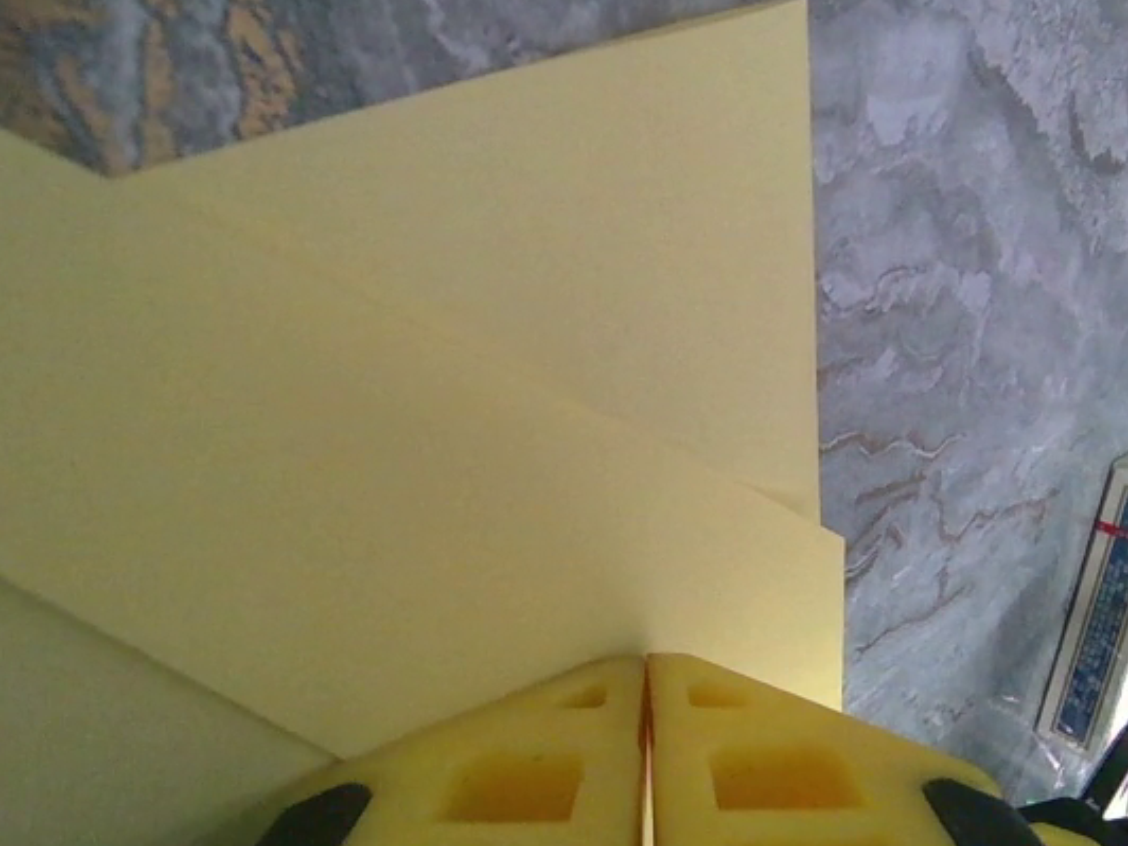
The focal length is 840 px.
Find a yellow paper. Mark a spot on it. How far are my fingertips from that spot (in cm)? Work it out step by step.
Where the fingertips would meet: pixel (641, 700), depth ≈ 9.3 cm
Yellow paper: pixel (272, 482), depth ≈ 5.6 cm
Ahead = object depth − fingertip depth = 5.6 − 9.3 = -3.7 cm
Right of the fingertips ≈ -2.6 cm
Down from the fingertips ≈ -2.9 cm
Total distance = √(ahead² + right² + down²) = √((-3.7)² + (-2.6)² + (-2.9)²) = 5.4 cm
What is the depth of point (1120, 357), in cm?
20.9
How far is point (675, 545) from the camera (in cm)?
8.9
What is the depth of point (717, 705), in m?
0.077
